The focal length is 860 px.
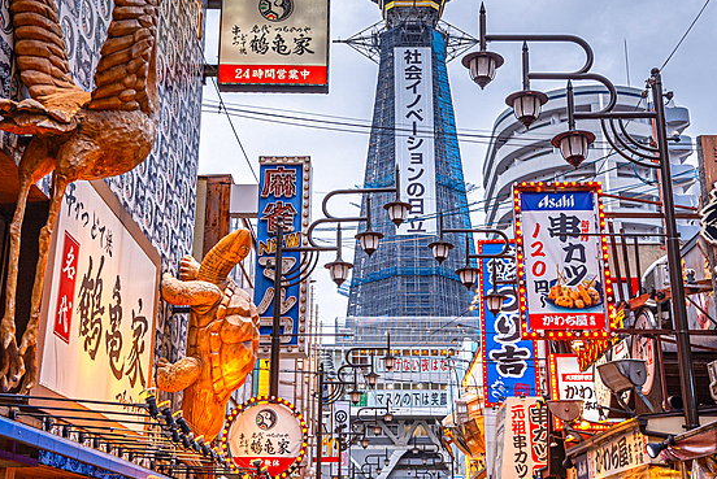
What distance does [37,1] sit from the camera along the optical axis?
8.43m

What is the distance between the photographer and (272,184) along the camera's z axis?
21.6 metres

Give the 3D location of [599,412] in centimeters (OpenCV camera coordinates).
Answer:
(455, 325, 1626)

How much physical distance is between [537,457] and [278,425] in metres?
6.94

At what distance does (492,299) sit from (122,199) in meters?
17.8

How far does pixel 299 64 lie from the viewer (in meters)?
17.1

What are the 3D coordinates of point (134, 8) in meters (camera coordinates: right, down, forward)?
(-2.67, -2.76, 10.23)

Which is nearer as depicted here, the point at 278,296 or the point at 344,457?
the point at 278,296

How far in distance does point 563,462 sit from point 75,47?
42.6 ft

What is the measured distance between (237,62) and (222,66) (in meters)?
0.29

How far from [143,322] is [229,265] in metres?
2.12

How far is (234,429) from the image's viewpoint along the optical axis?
1426 centimetres

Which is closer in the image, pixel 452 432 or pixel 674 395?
pixel 674 395

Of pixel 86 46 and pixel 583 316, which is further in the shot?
pixel 583 316

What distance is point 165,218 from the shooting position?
14.8 metres

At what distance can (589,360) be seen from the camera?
19683 mm

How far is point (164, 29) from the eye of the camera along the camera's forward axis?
46.4 ft

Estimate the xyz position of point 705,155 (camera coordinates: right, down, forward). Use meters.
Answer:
(4.49, -1.09, 10.97)

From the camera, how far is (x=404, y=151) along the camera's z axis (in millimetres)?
73748

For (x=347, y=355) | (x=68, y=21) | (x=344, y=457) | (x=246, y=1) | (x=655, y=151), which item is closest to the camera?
(x=68, y=21)

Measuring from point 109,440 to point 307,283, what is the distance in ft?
61.5

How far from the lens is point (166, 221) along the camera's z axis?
14899 millimetres

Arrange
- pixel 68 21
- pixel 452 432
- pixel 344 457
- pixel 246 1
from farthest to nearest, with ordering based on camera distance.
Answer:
pixel 344 457 → pixel 452 432 → pixel 246 1 → pixel 68 21
